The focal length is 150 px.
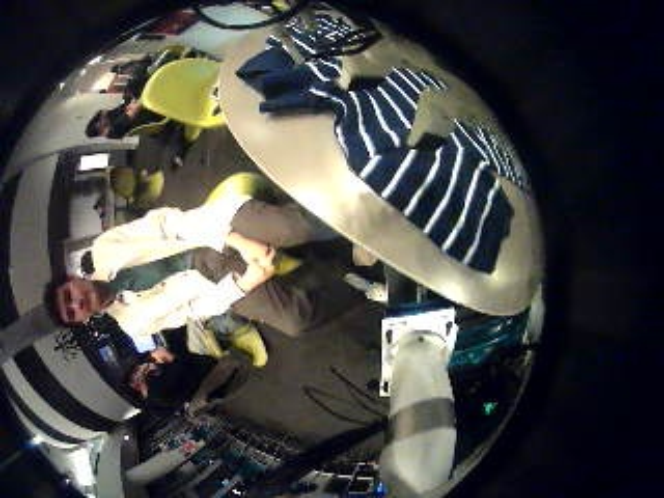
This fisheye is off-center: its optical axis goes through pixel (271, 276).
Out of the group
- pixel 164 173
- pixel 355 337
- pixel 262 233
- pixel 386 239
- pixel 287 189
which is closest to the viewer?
pixel 386 239

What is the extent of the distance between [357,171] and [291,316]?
0.428 meters

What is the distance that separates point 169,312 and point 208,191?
1345 mm

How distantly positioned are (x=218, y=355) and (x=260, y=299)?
31.07 inches

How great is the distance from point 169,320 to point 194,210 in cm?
45.1

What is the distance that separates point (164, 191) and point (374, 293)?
279.7 centimetres

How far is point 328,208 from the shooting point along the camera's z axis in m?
0.164

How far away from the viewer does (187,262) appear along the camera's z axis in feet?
1.869

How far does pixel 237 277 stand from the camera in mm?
537

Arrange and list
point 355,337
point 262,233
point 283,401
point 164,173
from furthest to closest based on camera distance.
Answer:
point 164,173 > point 283,401 > point 355,337 > point 262,233

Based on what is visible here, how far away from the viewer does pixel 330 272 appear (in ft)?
3.008

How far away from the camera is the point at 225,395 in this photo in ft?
2.967

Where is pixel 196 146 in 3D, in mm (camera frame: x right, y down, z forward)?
(-846, -1489, 1329)

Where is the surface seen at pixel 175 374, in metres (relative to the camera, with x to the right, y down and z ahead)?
(-0.627, 0.652, 0.817)

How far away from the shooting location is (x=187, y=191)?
1.581 m

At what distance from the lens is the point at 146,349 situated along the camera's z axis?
3.668 feet

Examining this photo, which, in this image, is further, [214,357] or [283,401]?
[283,401]

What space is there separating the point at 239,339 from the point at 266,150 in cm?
136.0

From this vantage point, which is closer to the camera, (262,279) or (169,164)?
(262,279)

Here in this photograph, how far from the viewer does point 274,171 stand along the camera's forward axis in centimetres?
18.5

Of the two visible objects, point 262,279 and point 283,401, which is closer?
point 262,279

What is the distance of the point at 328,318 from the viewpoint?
1.721 feet

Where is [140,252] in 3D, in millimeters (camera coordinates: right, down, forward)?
(-461, -86, 446)
